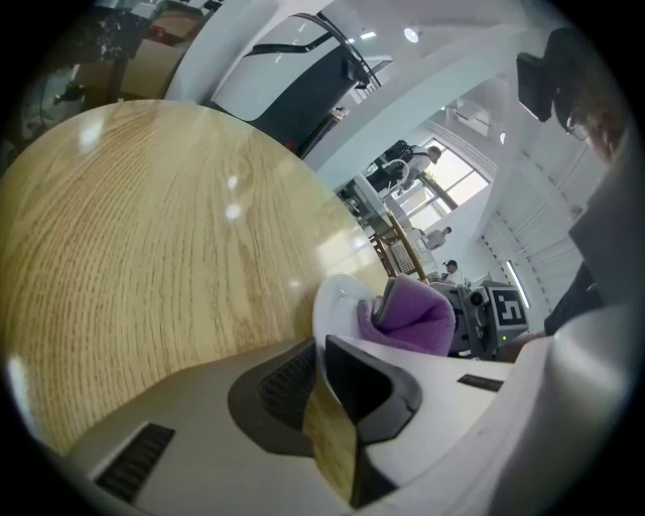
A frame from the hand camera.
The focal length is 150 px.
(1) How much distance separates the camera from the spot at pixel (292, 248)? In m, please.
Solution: 0.151 m
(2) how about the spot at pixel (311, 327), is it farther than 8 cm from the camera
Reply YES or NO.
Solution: YES
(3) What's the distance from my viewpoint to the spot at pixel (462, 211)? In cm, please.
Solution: 378.2 cm
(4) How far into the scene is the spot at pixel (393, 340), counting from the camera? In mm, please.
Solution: 125 mm
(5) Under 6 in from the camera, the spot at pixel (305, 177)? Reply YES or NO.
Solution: NO
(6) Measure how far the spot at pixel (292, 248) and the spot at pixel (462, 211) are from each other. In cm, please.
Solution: 597.7 cm
